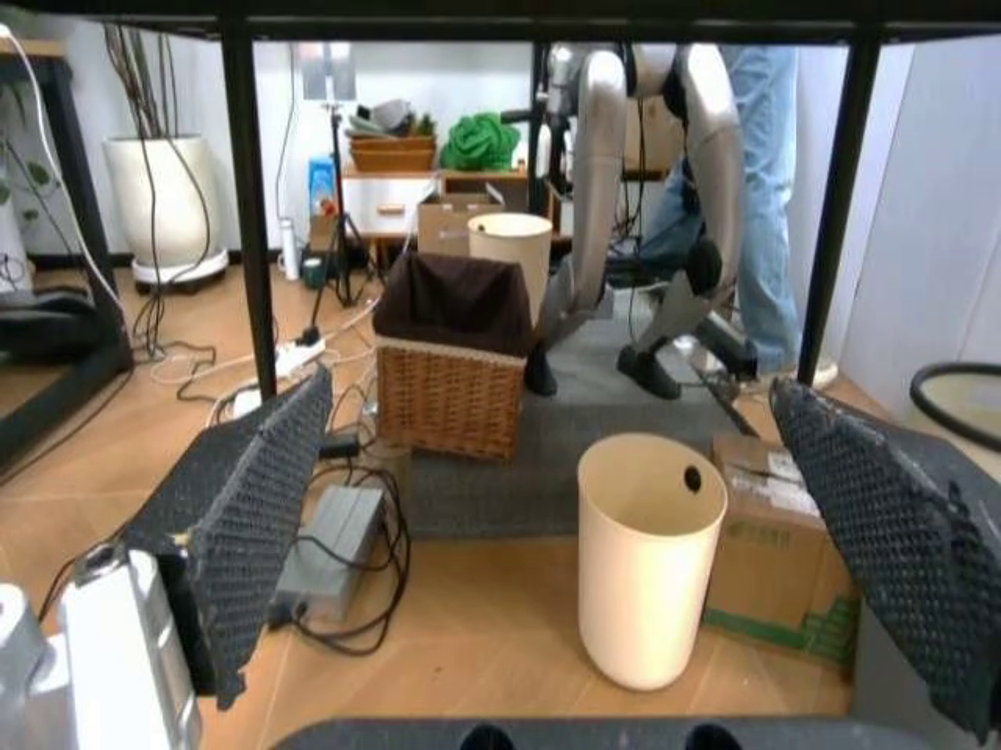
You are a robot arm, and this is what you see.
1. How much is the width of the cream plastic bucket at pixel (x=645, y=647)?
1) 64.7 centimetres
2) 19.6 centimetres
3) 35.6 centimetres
2
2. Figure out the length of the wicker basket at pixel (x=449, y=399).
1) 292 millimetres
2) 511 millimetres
1
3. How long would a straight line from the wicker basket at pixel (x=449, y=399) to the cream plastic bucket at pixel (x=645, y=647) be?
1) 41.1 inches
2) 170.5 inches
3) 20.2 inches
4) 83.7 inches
3
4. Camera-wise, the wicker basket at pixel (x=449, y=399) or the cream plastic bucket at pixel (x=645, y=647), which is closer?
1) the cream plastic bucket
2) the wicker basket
1
